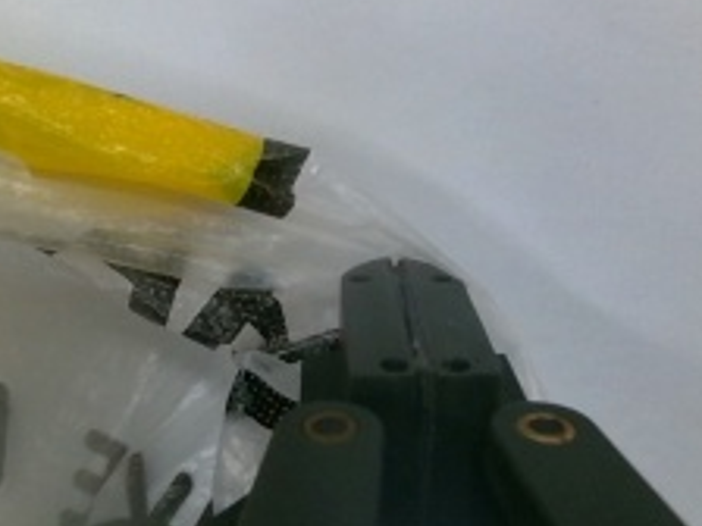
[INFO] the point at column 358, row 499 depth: 6.1 centimetres
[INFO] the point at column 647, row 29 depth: 15.0 centimetres
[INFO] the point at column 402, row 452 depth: 8.0 centimetres
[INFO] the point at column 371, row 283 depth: 10.7 centimetres
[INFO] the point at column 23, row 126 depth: 11.6 centimetres
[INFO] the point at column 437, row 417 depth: 8.0 centimetres
